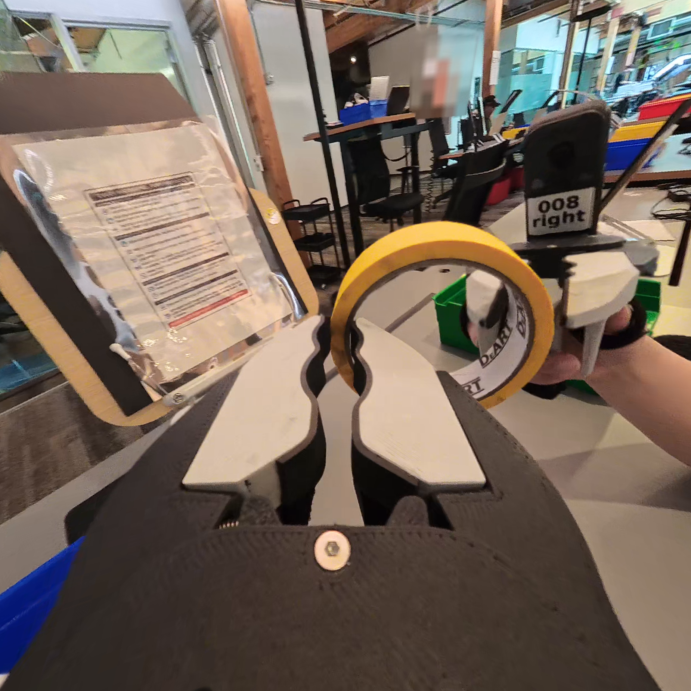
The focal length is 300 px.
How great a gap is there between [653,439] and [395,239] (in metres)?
0.360

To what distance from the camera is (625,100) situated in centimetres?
409.8

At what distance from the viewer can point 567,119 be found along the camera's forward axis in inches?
7.36

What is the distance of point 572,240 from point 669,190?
5.180 feet

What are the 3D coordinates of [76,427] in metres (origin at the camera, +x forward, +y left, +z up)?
(1.734, 1.567, -0.470)

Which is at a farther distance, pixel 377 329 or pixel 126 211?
pixel 126 211

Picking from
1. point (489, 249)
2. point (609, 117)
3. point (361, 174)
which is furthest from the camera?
point (361, 174)

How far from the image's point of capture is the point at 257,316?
0.451 m

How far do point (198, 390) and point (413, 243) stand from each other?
14.25 inches

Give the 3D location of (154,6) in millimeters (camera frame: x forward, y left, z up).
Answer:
(2789, 1828, 3247)

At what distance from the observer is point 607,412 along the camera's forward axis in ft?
1.371

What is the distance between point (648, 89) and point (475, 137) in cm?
322.9

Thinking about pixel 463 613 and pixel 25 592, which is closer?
pixel 463 613

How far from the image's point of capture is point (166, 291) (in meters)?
0.379

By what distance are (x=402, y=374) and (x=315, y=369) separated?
2.8 centimetres

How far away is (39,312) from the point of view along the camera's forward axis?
1.012 feet

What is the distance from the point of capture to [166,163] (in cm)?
37.2

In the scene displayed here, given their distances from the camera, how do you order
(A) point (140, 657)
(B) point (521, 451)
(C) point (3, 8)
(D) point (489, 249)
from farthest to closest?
(C) point (3, 8)
(D) point (489, 249)
(B) point (521, 451)
(A) point (140, 657)

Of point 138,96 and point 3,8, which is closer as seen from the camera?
point 138,96

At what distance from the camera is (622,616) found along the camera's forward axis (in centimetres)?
25.8

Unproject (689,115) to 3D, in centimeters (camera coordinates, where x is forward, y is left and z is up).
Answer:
(252.5, -288.0, 193.2)

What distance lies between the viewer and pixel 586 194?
0.677 feet

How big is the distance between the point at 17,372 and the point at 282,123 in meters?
4.600
